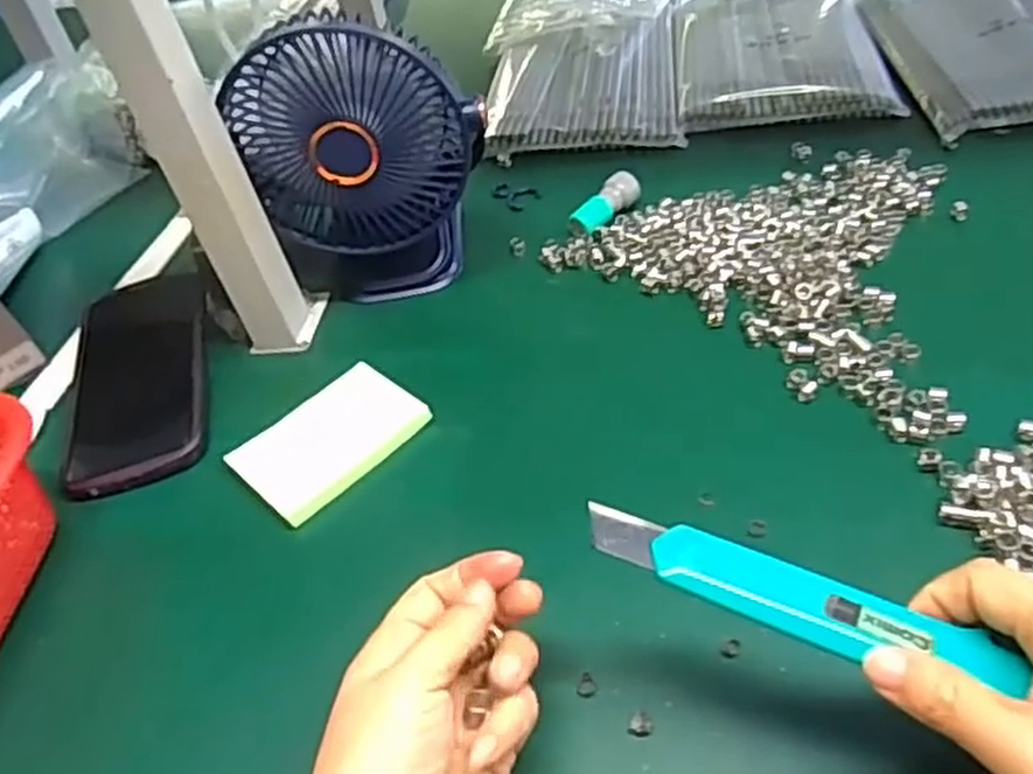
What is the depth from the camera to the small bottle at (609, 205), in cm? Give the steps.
Edges: (576, 233), (634, 175)
Physical span across the line of sight ≈ 5.9 cm
Apparent span = √((634 - 576)² + (233 - 175)²) = 82 px
Focal length ≈ 850 px
Depth = focal length × physical span / apparent span = 850 × 5.9 / 82 = 61.2 cm
